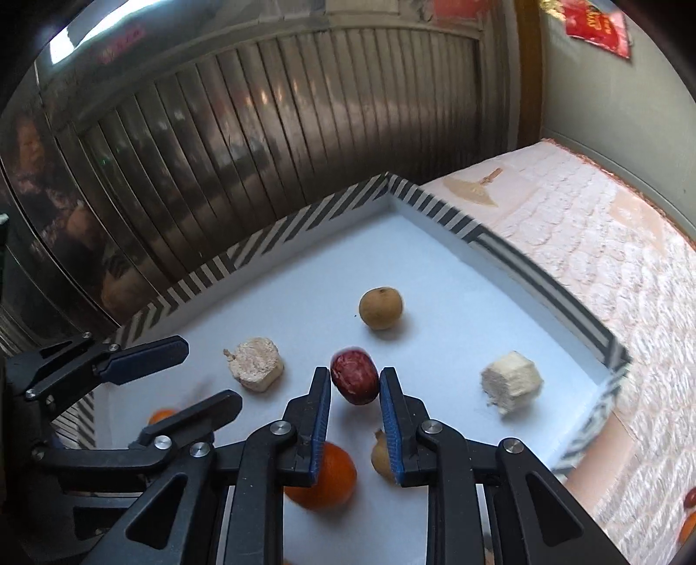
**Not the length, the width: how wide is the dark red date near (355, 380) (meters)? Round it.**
0.02 meters

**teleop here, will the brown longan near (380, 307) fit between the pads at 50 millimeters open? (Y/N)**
Y

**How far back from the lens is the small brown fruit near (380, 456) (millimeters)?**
98 millimeters

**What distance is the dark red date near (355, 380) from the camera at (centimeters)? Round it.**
11 centimeters

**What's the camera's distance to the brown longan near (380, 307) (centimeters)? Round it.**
14 centimeters

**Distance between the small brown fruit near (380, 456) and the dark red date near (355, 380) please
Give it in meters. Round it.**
0.03 meters

